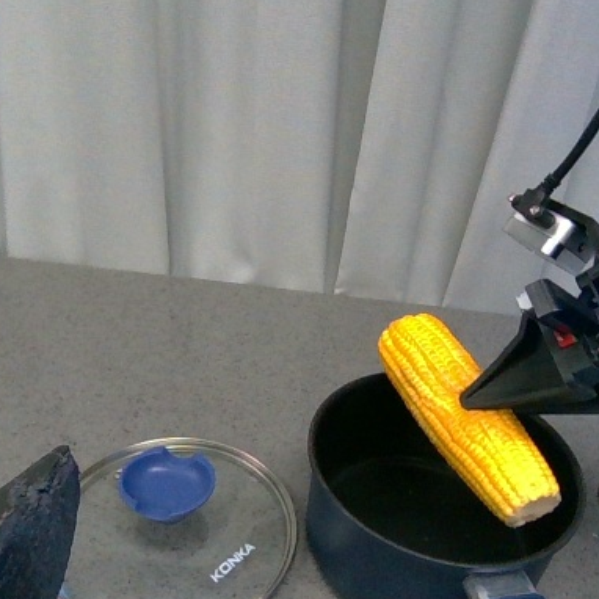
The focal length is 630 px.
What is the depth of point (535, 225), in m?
0.319
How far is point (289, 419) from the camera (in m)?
0.541
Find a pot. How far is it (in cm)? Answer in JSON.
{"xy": [394, 576], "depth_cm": 34.5}
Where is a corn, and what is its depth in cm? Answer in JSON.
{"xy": [488, 446], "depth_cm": 33.9}
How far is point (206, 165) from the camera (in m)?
0.672
